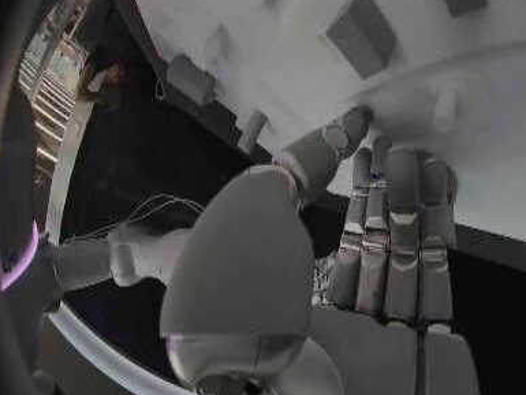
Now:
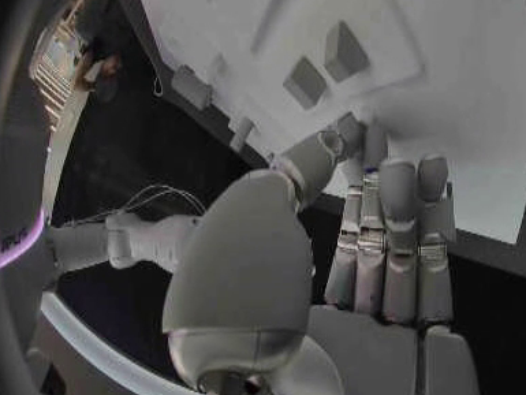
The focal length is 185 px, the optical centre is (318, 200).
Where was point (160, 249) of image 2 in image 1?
[165, 265]
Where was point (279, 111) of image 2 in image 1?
[301, 97]
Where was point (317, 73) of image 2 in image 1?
[380, 21]
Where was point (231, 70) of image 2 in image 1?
[237, 47]
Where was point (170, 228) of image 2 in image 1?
[174, 242]
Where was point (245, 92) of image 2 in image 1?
[255, 76]
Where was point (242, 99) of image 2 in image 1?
[252, 85]
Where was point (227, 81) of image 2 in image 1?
[232, 65]
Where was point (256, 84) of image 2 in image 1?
[270, 61]
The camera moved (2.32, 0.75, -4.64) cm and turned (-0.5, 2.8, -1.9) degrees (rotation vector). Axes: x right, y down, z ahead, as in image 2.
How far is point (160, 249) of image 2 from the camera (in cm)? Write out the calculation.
Match in image 1: (165, 265)
Lens distortion: too large to triangulate
Estimated depth ≈ 32.1 cm
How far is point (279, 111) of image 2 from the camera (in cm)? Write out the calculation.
Match in image 1: (301, 97)
Lens distortion: too large to triangulate
Estimated depth ≈ 18.9 cm
